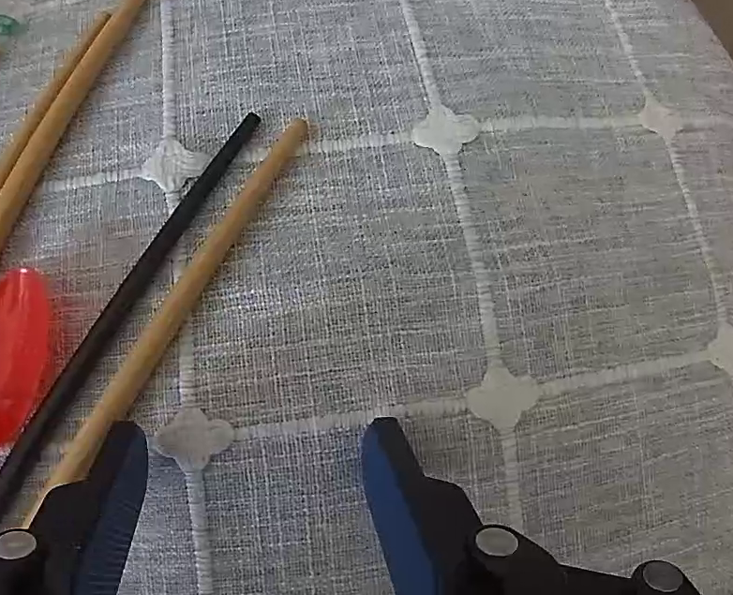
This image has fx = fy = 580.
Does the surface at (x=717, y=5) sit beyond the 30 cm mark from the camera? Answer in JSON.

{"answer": true}

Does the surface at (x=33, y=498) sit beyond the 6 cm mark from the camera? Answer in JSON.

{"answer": true}

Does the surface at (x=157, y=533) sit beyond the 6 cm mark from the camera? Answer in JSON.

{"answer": true}

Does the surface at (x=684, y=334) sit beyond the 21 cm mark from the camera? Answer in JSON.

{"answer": false}

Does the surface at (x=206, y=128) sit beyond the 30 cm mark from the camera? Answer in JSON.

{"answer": false}

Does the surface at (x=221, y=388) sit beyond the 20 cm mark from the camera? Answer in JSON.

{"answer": false}

